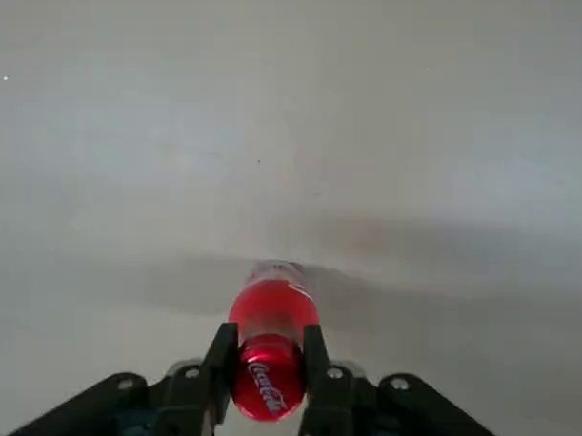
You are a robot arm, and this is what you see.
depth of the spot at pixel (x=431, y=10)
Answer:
Around 30cm.
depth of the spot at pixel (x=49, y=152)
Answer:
Around 31cm.
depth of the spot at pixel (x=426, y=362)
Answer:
Around 32cm.
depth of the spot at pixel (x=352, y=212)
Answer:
Around 31cm.
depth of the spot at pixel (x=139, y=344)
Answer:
Around 32cm.
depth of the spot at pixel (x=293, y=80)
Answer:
Around 30cm.
